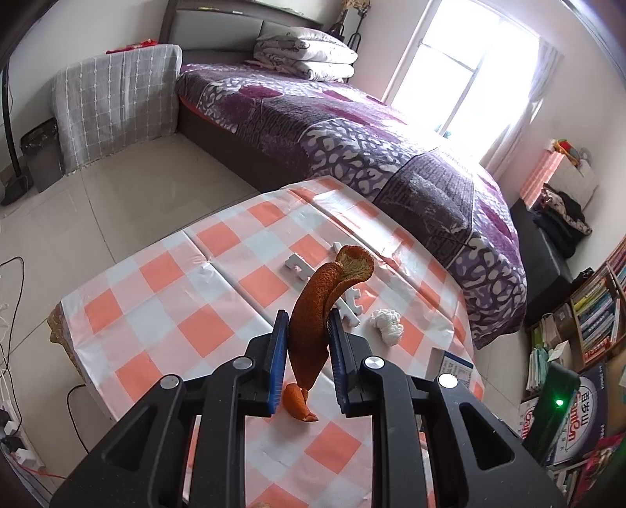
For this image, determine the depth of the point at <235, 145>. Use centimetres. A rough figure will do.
83 centimetres
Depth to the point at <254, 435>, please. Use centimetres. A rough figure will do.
22 centimetres
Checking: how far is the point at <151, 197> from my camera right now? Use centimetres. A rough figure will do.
74 centimetres
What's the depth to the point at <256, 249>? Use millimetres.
388 millimetres
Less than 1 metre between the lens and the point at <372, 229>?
Yes
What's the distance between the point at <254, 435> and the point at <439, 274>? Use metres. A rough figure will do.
0.50 metres
